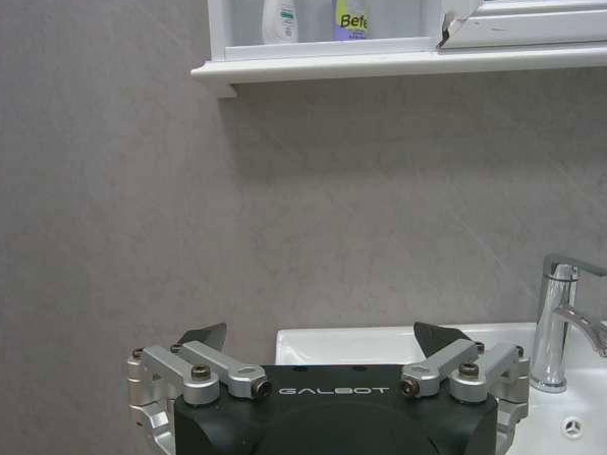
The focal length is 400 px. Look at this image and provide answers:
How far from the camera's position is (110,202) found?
62.8cm

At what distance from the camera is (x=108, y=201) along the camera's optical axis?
628 mm

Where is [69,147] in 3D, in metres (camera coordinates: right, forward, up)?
(-0.364, 0.618, 0.125)

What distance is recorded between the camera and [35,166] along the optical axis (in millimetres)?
624

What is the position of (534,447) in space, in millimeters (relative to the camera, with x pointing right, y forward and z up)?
(303, 515, -289)

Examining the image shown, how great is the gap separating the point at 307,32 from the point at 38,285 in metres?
0.588

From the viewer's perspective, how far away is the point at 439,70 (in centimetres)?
47.2

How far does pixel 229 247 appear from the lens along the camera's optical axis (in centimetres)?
63.1

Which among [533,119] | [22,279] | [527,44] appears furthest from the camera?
[22,279]

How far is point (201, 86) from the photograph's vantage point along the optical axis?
58.2cm

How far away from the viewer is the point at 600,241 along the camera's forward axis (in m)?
0.613

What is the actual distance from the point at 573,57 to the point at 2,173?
2.671 ft

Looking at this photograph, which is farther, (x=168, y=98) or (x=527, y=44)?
(x=168, y=98)

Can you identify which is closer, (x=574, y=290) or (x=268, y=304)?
(x=574, y=290)

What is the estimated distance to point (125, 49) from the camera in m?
0.597

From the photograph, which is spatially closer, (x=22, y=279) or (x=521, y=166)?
(x=521, y=166)

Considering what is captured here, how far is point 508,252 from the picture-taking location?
619 millimetres

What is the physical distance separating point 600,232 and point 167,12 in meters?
0.729

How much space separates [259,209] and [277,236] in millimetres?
51

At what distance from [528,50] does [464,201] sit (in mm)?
218

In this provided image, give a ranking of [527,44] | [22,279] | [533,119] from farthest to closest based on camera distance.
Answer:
[22,279]
[533,119]
[527,44]

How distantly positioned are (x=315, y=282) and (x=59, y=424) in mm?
523

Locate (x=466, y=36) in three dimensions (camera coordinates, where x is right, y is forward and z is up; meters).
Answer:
(0.189, 0.468, 0.222)
